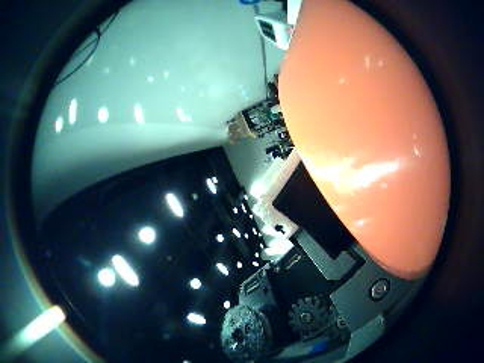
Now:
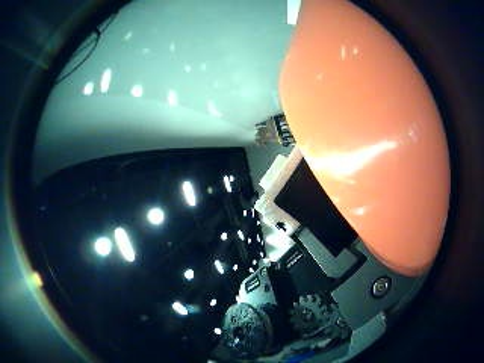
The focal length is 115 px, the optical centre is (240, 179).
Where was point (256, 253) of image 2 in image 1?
[256, 246]
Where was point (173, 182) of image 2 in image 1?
[156, 196]
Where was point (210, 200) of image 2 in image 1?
[198, 206]
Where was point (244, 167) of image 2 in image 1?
[225, 165]
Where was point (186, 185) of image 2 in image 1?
[171, 197]
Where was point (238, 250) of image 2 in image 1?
[237, 247]
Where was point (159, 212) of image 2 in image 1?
[149, 230]
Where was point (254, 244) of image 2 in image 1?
[252, 238]
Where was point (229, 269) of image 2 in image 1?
[232, 268]
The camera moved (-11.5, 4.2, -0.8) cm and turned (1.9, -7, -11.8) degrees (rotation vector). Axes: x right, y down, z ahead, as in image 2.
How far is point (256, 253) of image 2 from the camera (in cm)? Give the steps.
In image 1: (256, 246)
Lens distortion: too large to triangulate
Depth: about 616.1 cm
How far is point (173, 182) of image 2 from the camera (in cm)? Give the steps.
In image 1: (156, 196)
Lens distortion: too large to triangulate
Depth: about 303.4 cm
